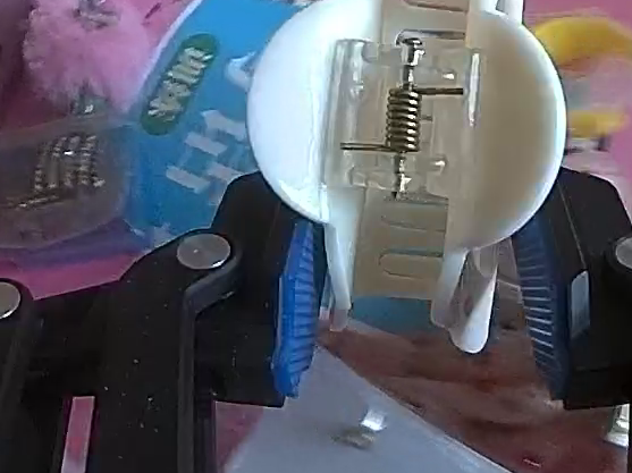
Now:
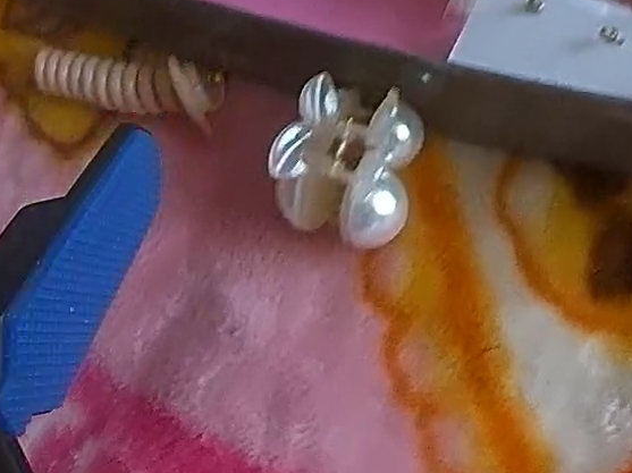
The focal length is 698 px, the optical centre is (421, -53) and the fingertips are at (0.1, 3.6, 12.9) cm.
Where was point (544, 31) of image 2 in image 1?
out of view
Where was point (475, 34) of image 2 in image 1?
[262, 462]
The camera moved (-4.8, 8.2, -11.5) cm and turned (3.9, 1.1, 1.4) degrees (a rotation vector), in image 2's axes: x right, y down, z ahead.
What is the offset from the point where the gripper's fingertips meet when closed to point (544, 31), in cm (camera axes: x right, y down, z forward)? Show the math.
Same point in image 1: out of view, so can't triangulate
Estimated depth ~ 20.8 cm
Right of the camera = (x - centre x) * depth / focal length = (544 - 421) * 20.8 / 698 = 3.7 cm
Down from the camera = (y - centre y) * depth / focal length = (31 - (-53)) * 20.8 / 698 = 2.5 cm
Offset = (right, down, depth) - fingertips = (3.7, 2.5, 20.8) - (0.1, 3.6, 12.9) = (3.6, -1.1, 7.9) cm
Between the fingers? no
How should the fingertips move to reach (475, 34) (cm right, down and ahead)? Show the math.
Same point in image 1: (262, 462)
Lens distortion: too large to triangulate
Estimated depth ~ 21.4 cm
Right of the camera = (x - centre x) * depth / focal length = (475 - 421) * 21.4 / 698 = 1.7 cm
Down from the camera = (y - centre y) * depth / focal length = (34 - (-53)) * 21.4 / 698 = 2.7 cm
Offset = (right, down, depth) - fingertips = (1.7, 2.7, 21.4) - (0.1, 3.6, 12.9) = (1.6, -0.9, 8.5) cm
Between the fingers? no
